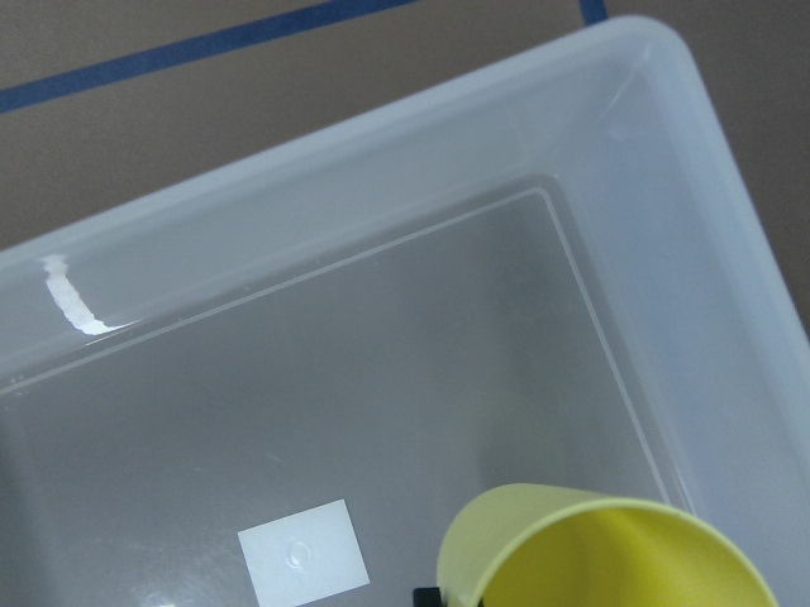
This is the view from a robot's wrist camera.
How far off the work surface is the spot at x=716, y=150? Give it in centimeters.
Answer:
10.0cm.
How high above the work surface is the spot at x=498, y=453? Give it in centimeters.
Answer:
0.0cm.
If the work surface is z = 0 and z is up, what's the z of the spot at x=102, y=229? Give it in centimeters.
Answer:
10.2cm.
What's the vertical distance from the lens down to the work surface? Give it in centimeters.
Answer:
23.9cm.
